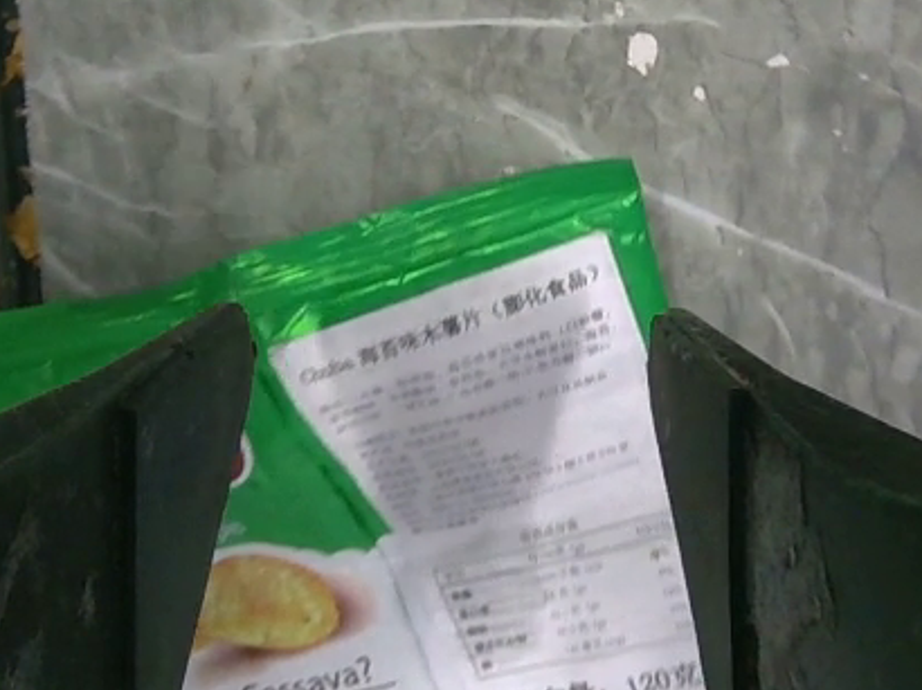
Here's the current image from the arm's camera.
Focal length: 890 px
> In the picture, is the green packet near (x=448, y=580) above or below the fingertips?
below
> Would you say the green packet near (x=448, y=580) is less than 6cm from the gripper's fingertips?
no
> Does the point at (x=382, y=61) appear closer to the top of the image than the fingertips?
yes
